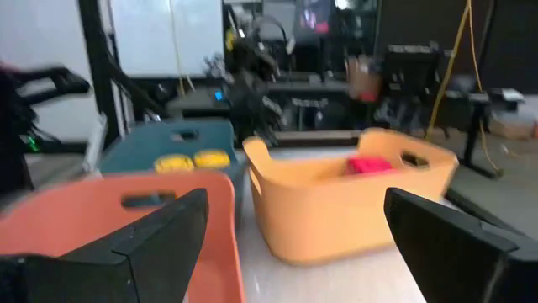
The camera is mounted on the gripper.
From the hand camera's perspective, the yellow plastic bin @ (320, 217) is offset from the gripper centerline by 12.1 cm down.
